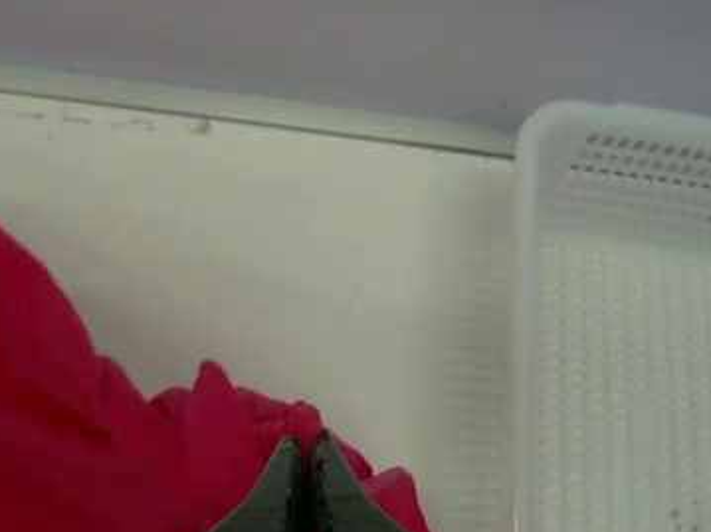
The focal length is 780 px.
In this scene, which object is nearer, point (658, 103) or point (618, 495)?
point (618, 495)

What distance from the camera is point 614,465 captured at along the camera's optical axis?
515 millimetres

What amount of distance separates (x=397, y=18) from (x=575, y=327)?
0.237m

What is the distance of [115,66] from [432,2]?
0.223 meters

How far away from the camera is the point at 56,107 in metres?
0.539

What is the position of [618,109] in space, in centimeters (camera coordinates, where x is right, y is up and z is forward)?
(16.0, 9.4, 49.3)

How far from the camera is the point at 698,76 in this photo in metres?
0.546

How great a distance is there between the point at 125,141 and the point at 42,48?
0.084 m

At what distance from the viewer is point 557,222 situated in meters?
0.563

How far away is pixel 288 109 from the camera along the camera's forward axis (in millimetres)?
574

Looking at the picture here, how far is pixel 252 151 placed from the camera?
55.4 centimetres

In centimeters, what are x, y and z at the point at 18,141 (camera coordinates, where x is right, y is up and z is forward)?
(-22.8, 8.4, 52.4)

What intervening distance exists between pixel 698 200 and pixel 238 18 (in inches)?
13.06

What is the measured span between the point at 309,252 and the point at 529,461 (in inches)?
8.31

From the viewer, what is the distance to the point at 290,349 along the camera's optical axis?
506 millimetres

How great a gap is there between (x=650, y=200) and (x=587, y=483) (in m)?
0.198

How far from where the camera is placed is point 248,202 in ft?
1.767

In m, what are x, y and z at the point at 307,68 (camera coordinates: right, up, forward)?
(-0.033, 0.134, 0.548)

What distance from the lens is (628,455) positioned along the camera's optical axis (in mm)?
519
